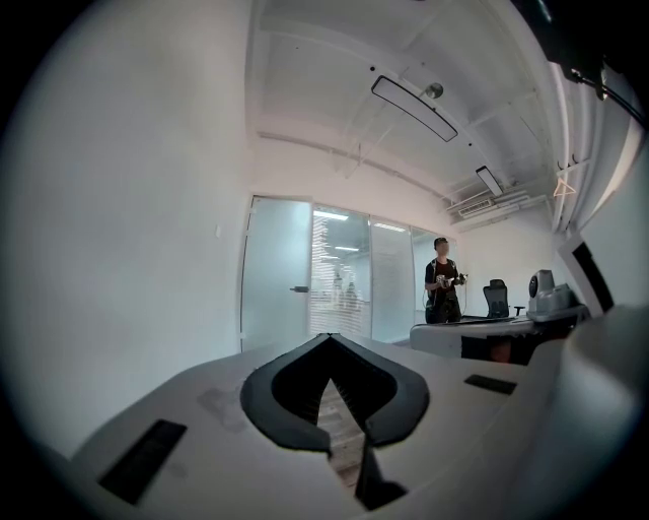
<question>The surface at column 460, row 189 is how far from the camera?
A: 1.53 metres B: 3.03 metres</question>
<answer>B: 3.03 metres</answer>
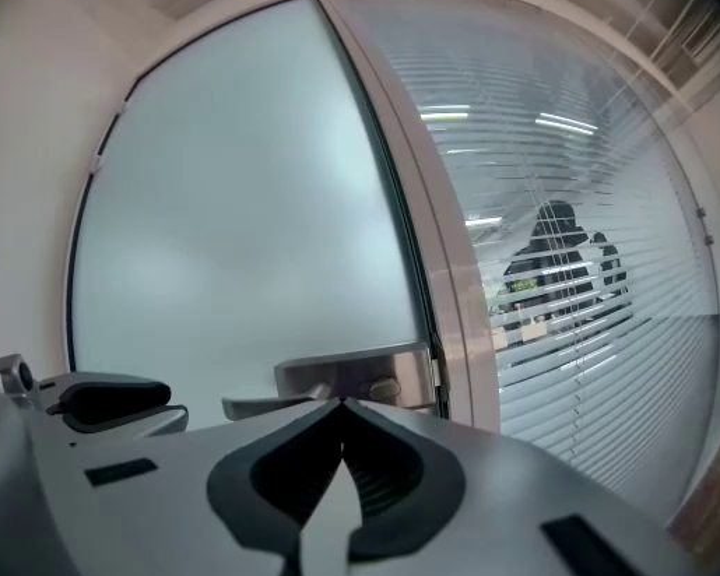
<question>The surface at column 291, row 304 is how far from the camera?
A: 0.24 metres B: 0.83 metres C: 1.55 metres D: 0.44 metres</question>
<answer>A: 0.24 metres</answer>
